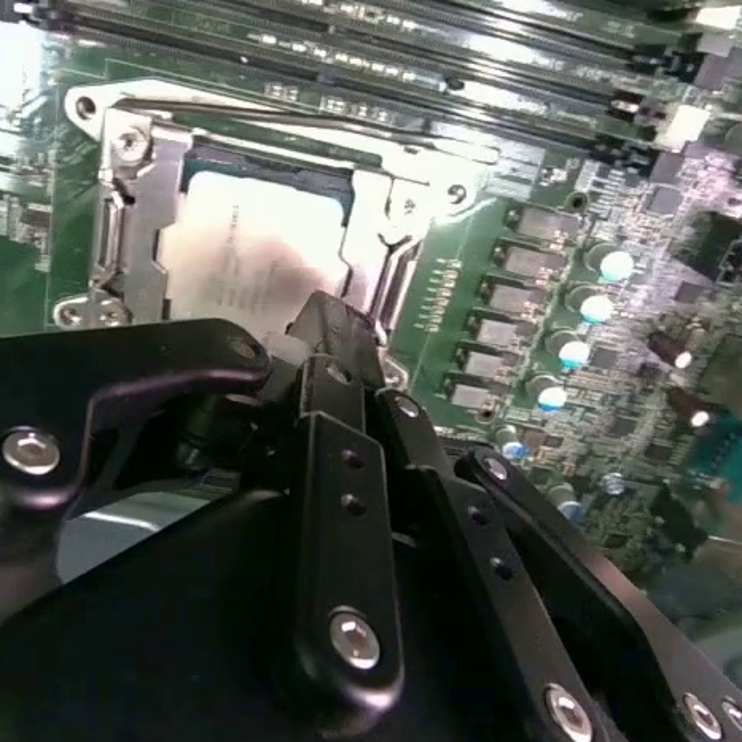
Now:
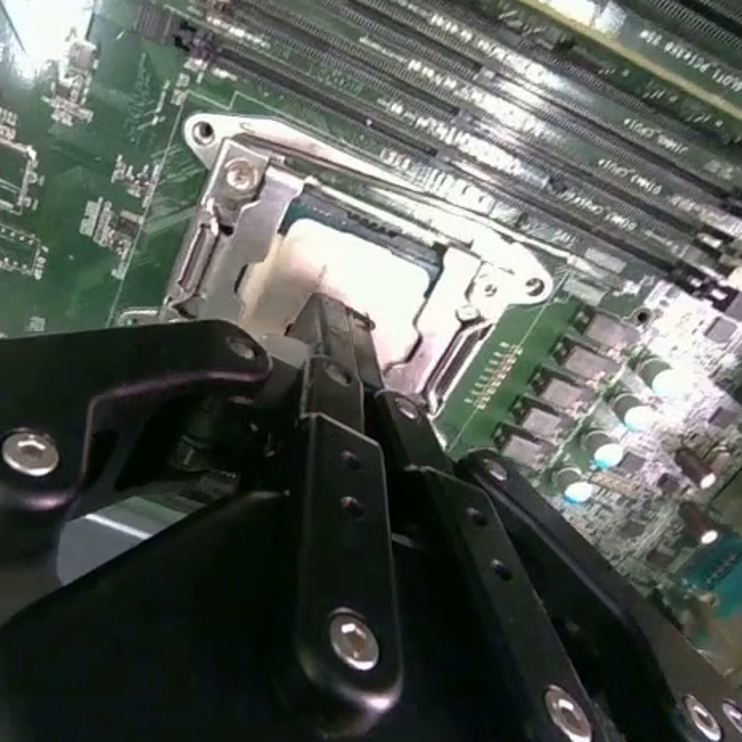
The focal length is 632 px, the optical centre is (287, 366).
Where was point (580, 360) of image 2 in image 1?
[520, 260]
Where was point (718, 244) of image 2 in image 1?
[635, 108]
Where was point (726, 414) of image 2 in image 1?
[692, 288]
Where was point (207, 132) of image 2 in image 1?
[90, 106]
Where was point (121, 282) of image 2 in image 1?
[47, 275]
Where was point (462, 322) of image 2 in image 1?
[389, 246]
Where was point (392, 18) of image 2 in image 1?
out of view
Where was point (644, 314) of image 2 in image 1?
[579, 199]
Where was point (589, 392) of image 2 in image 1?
[541, 292]
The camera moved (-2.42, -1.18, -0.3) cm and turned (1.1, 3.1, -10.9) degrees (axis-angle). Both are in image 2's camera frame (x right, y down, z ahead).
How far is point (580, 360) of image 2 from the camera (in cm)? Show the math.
Match in image 1: (520, 260)
Lens distortion: small
Corrected for the turn = (520, 260) rotated by (-1.1, -3.1, 10.9) degrees = (496, 316)
Disparity in x = 496 − 580 = -84 px
Pixels from centre = 496 − 287 = 209 px
Depth = (focal length × move right − pixels from centre × move ahead) / disparity = (632 × (-2.42) − 209 × (-0.3)) / (-84) = (-1529.44 − (-62.7)) / (-84) = -1466.74 / (-84) = 17.5 cm
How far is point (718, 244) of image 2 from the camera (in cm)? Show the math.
Match in image 1: (635, 108)
Lens distortion: small
Corrected for the turn = (635, 108) rotated by (-1.1, -3.1, 10.9) degrees = (629, 194)
Disparity in x = 629 − 718 = -89 px
Pixels from centre = 629 − 287 = 342 px
Depth = (focal length × move right − pixels from centre × move ahead) / disparity = (632 × (-2.42) − 342 × (-0.3)) / (-89) = (-1529.44 − (-102.6)) / (-89) = -1426.84 / (-89) = 16.0 cm
